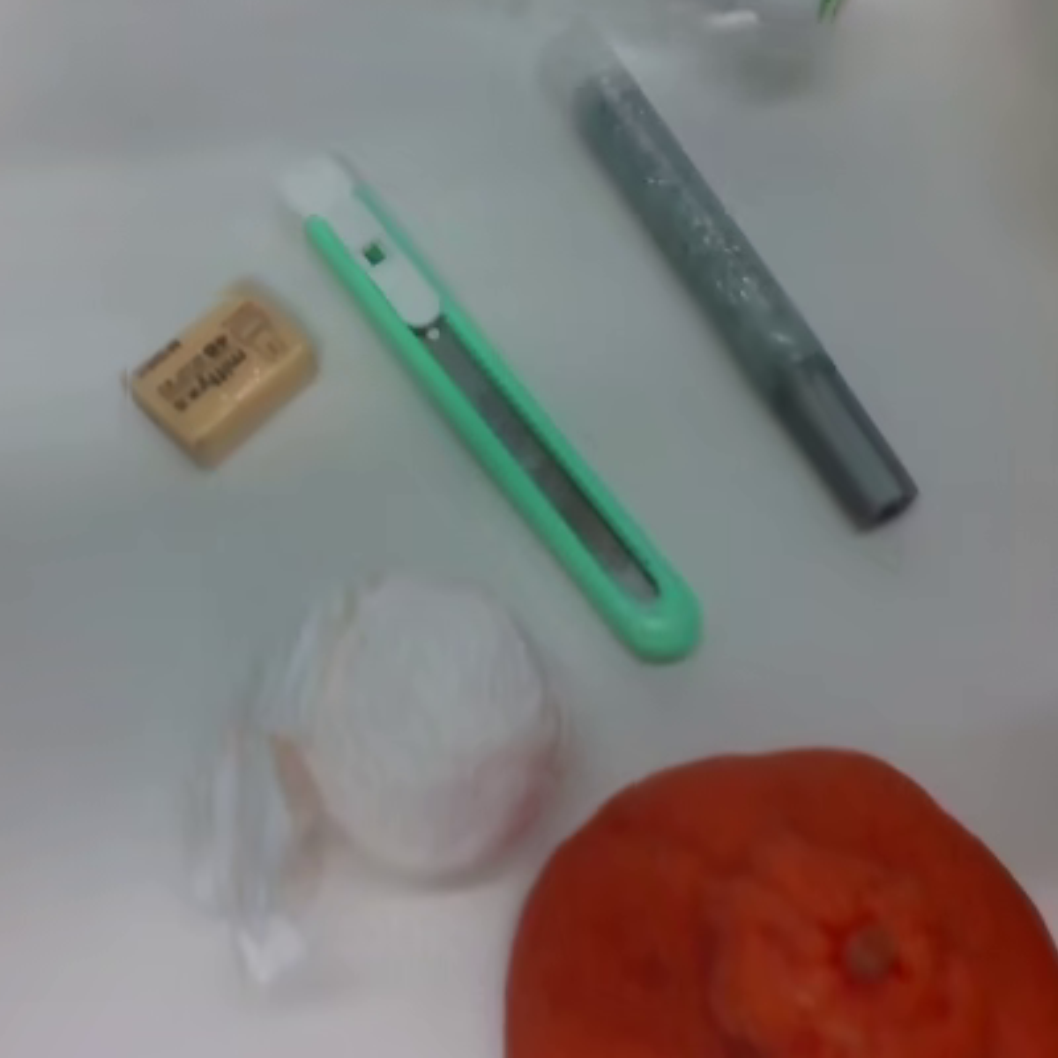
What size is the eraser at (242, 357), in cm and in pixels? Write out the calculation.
Real span ≈ 3.4 cm
Opposite edges: (164, 428), (290, 315)
Span in pixels = √((290 - 164)² + (428 - 315)²) = 169 px
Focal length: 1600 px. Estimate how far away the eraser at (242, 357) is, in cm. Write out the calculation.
Distance from the camera = focal length · real span / span in pixels = 1600 · 3.4 / 169 = 32.2 cm
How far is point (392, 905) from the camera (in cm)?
27.6
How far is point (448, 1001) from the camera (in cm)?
26.8
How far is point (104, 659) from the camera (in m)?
0.30
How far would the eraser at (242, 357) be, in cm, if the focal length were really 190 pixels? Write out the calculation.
Distance from the camera = focal length · real span / span in pixels = 190 · 3.4 / 169 = 3.8 cm
